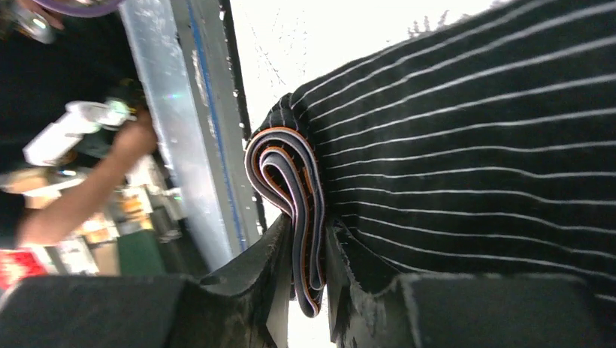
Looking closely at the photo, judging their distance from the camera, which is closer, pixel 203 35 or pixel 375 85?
pixel 375 85

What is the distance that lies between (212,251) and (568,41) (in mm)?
557

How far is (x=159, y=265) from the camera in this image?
686 mm

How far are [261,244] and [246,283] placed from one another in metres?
0.033

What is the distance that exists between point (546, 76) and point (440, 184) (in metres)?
0.034

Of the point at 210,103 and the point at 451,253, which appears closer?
the point at 451,253

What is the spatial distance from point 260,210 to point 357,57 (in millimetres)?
174

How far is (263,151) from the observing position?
12.7 cm

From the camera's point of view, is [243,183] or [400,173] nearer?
[400,173]

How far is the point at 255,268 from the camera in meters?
0.084

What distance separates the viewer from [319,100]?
0.124 meters

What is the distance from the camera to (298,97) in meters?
0.137

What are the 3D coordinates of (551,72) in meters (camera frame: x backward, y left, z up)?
(-0.063, -0.048, 0.020)

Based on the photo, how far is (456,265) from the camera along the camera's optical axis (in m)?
0.088

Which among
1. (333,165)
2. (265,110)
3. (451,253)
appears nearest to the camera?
(451,253)

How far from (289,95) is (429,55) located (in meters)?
0.076

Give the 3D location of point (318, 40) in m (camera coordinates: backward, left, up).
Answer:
(-0.129, -0.004, 0.053)

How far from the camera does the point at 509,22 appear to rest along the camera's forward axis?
0.069 m

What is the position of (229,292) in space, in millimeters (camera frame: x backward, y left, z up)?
(-64, 16, -24)

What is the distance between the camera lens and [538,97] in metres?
0.065

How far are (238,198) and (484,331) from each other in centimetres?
28.4

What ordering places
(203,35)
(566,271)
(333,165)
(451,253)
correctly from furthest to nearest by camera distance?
(203,35) > (333,165) > (451,253) > (566,271)

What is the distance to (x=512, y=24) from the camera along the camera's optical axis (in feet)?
0.224
